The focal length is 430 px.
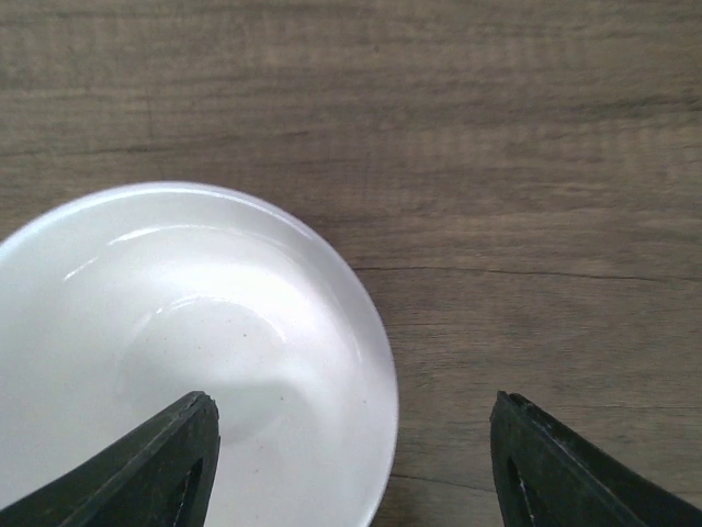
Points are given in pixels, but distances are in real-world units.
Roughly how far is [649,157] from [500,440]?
0.595 ft

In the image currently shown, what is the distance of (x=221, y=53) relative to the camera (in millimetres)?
178

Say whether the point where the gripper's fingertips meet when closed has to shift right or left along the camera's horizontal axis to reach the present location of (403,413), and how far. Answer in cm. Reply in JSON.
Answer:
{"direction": "right", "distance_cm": 2.1}

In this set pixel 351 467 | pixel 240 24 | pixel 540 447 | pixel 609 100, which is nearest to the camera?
pixel 540 447

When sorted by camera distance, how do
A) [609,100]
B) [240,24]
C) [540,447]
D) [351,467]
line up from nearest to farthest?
[540,447] < [351,467] < [240,24] < [609,100]

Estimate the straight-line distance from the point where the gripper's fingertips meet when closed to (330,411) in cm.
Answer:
4.9

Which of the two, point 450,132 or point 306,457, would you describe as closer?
point 306,457

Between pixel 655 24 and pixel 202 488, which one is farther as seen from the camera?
pixel 655 24

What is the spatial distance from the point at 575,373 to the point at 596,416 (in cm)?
2.2

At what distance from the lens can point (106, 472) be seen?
59 mm

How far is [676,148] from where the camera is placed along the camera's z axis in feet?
0.669

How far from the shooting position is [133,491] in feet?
0.198

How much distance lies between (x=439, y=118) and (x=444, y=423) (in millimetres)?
132

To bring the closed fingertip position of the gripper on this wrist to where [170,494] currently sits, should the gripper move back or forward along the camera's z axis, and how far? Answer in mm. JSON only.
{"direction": "back", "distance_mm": 19}

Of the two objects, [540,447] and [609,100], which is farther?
[609,100]

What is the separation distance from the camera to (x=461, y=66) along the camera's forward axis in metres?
0.192

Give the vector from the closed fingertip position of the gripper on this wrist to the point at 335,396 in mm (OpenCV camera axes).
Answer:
(-6, 9, 45)

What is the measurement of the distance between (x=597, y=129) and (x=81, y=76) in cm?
22.6

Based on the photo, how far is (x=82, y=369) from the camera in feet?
0.455

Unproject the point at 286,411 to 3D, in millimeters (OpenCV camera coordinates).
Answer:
(-23, 56, 161)

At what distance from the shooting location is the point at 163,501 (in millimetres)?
71

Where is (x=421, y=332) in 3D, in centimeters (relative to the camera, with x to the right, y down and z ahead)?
(3.1, 2.9, 18.2)

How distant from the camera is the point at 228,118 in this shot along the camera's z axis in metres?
0.177

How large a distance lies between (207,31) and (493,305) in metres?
0.168

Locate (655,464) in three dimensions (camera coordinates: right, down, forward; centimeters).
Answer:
(13.9, 9.1, 19.2)

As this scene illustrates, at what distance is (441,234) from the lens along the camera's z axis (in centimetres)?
18.6
